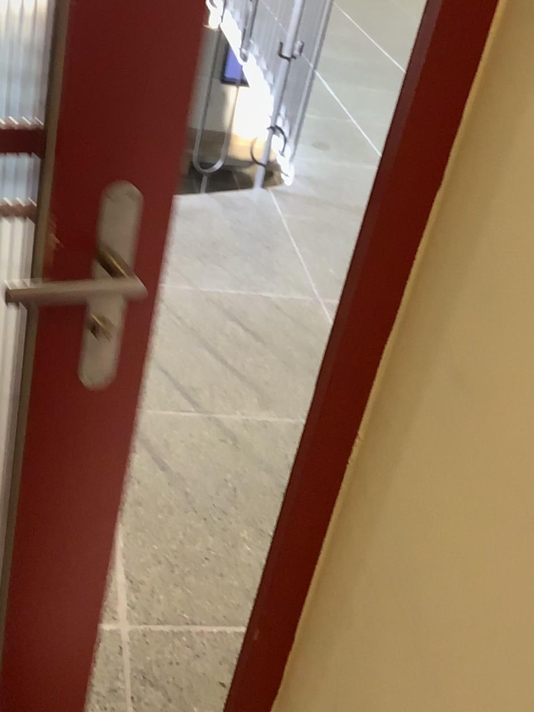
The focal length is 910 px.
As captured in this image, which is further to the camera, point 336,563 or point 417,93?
point 336,563

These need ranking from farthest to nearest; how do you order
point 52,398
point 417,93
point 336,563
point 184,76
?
point 52,398, point 184,76, point 336,563, point 417,93

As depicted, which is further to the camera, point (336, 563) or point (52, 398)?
point (52, 398)

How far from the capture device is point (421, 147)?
0.46m

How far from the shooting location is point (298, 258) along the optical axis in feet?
10.7

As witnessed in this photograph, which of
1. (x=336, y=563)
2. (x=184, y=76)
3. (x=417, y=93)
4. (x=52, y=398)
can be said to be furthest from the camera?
(x=52, y=398)

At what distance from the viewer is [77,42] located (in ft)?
2.31

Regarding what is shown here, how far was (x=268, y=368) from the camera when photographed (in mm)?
2615

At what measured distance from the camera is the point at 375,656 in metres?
0.51

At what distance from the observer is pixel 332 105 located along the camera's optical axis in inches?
189

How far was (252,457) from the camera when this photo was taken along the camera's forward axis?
2.27 m

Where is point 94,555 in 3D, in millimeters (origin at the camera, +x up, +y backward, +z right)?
(-233, -1076, -202)

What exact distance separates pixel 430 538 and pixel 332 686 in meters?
0.17

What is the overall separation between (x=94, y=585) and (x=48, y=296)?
0.41 meters

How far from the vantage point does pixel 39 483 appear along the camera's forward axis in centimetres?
101

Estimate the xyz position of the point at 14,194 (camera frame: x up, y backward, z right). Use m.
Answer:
(0.21, -1.17, -0.33)

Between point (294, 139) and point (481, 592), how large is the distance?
140 inches

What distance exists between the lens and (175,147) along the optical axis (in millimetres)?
813

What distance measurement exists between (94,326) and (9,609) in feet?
1.33

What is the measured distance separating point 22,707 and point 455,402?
95cm

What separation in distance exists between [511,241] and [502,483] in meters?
0.10

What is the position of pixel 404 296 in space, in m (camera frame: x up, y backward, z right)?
(0.03, -0.49, 0.07)
